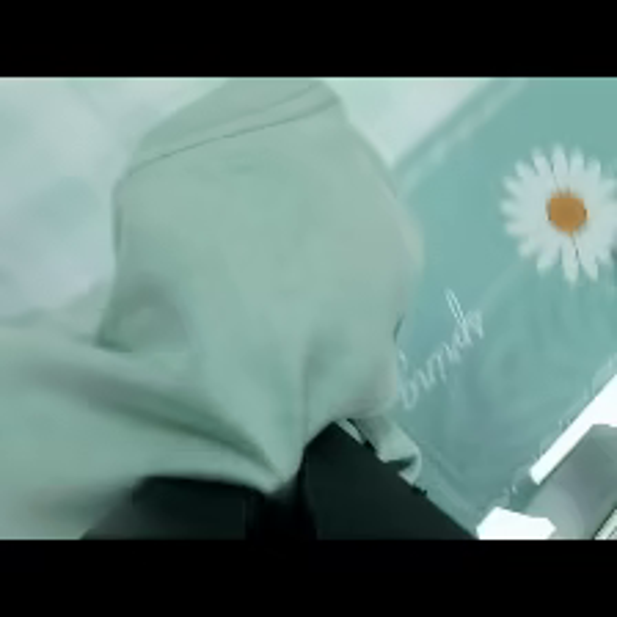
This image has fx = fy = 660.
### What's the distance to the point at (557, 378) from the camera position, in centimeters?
50.5 cm

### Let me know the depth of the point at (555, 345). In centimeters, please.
51.0 cm

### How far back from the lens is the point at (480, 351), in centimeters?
49.5 cm

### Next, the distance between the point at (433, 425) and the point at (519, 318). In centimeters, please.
11.1 cm

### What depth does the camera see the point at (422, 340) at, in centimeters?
48.6 cm

